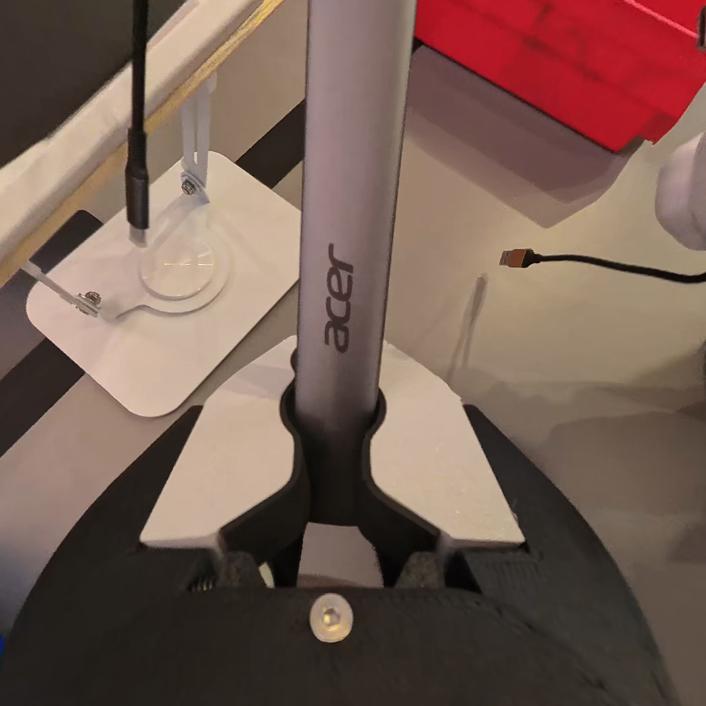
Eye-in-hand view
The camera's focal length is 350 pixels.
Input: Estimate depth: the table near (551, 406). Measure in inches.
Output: Approximately 12.0 inches.
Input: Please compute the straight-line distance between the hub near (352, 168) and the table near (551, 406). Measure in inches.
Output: Approximately 11.6 inches.
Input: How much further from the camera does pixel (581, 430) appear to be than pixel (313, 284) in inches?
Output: Approximately 8.6 inches.
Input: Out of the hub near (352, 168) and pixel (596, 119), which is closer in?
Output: The hub near (352, 168).
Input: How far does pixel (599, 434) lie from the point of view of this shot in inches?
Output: Approximately 11.9 inches.
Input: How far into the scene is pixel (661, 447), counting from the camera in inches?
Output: Approximately 12.0 inches.
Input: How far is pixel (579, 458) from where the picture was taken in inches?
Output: Approximately 11.6 inches.
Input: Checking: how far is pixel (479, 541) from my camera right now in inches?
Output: Approximately 2.4 inches.
